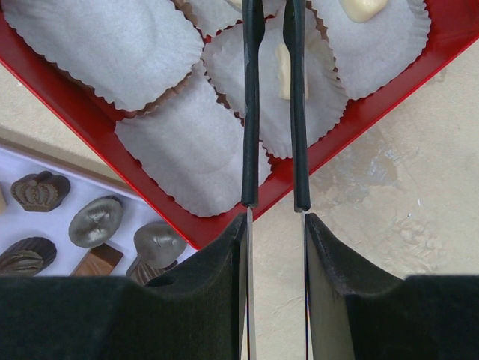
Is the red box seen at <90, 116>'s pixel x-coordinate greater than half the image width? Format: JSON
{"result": "no"}
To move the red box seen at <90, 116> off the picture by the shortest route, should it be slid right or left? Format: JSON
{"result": "left"}
